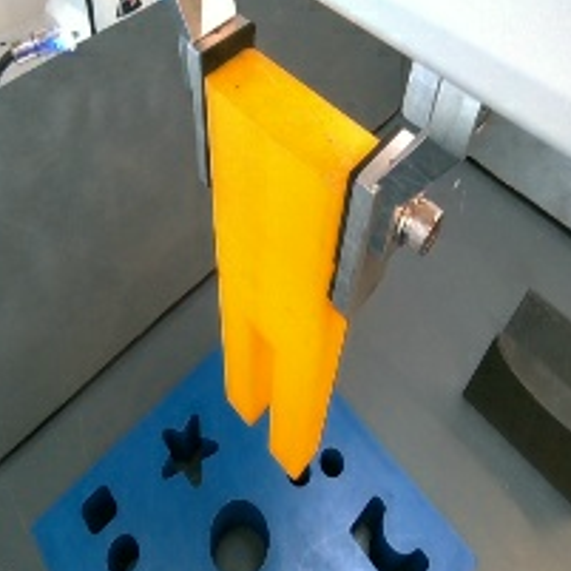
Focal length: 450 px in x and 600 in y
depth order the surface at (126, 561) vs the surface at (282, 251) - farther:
surface at (126, 561)
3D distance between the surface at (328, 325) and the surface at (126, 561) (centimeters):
26
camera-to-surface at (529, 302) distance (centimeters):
45
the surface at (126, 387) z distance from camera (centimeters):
42
